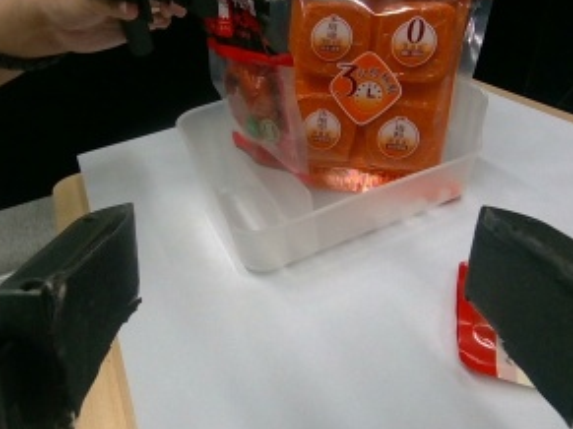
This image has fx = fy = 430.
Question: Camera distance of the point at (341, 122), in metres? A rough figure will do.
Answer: About 0.39 metres from the camera.

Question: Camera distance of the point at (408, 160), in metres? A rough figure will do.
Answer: About 0.39 metres from the camera.

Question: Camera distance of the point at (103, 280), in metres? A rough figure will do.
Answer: About 0.08 metres from the camera.

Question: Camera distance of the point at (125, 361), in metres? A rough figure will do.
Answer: About 0.29 metres from the camera.

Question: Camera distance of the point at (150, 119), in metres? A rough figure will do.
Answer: About 1.31 metres from the camera.

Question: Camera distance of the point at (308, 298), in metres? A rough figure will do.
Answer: About 0.32 metres from the camera.

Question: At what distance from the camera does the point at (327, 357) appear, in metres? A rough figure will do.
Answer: Maybe 0.28 metres.

